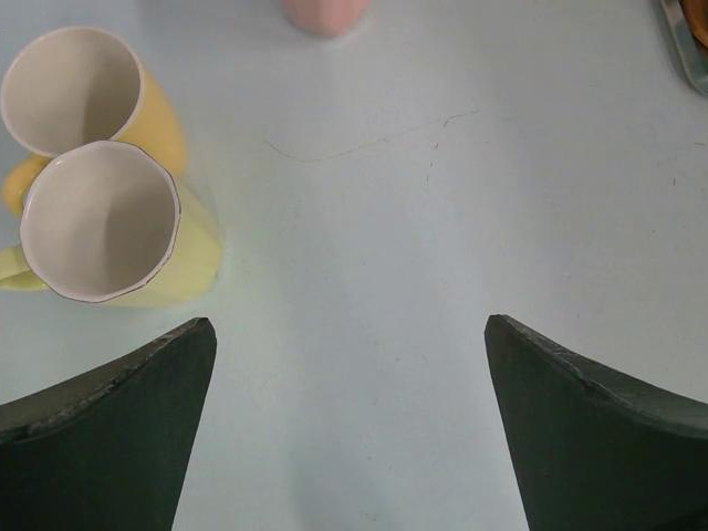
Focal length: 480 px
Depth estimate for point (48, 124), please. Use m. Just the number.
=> 0.287
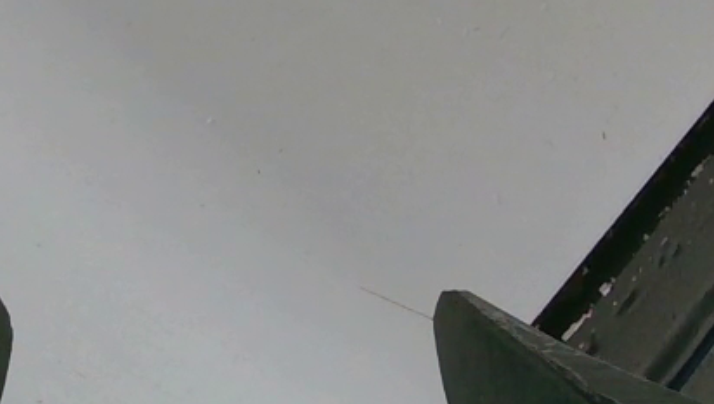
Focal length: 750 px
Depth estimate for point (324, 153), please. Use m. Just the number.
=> 0.334
